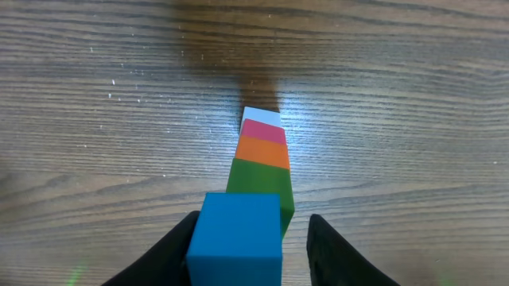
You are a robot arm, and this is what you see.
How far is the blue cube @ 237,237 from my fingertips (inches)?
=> 1.0
